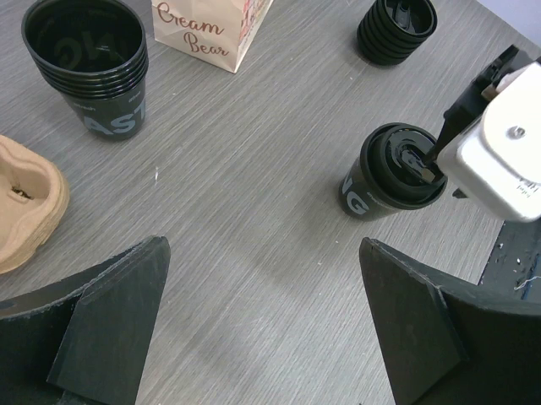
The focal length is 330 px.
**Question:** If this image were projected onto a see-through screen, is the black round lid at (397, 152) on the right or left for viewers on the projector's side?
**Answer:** right

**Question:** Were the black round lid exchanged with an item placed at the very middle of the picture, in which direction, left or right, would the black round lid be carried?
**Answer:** left

